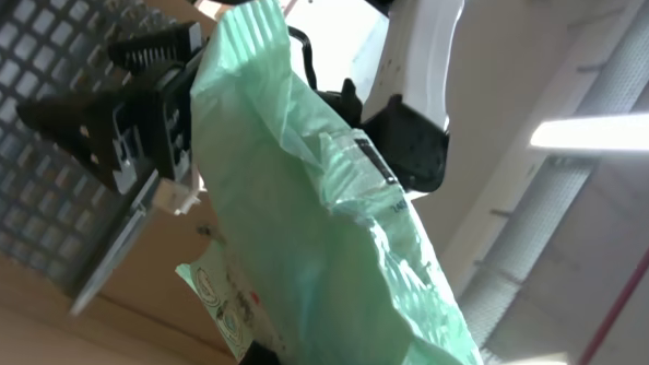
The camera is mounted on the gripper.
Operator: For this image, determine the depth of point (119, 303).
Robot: Around 82 centimetres
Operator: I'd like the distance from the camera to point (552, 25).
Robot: Around 272 centimetres
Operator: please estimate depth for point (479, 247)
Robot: Around 267 centimetres
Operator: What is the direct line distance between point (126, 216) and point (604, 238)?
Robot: Around 259 centimetres
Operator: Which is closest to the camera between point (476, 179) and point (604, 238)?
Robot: Point (604, 238)
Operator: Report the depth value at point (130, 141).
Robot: Around 21 centimetres
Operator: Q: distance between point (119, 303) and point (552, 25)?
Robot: Around 328 centimetres
